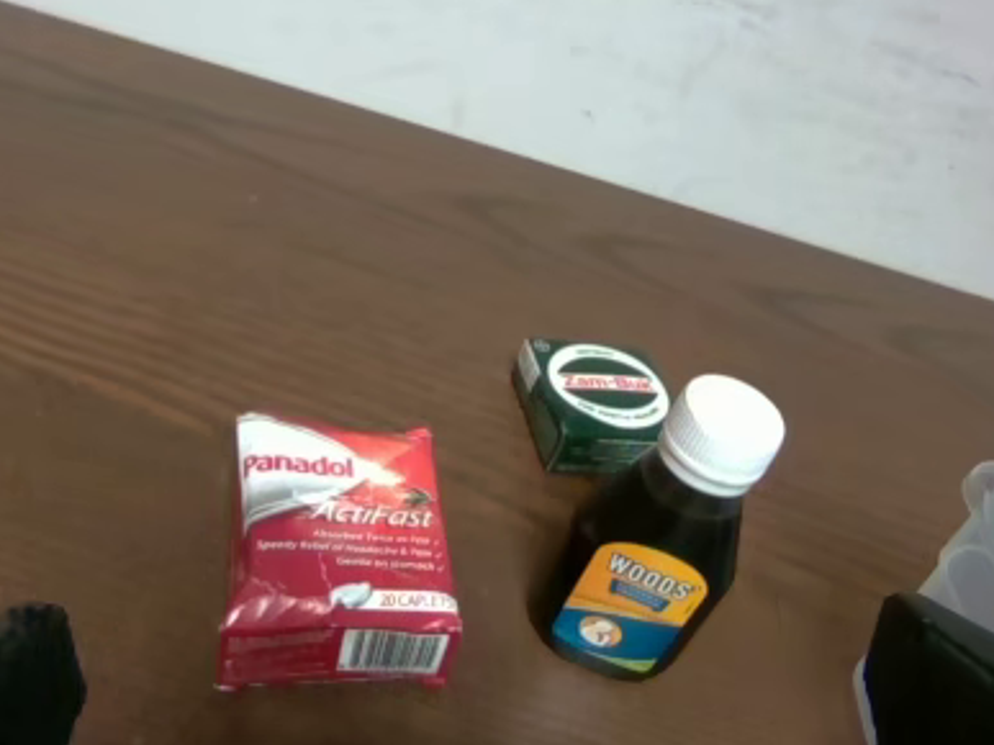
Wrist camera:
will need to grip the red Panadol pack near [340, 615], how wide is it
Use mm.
66mm
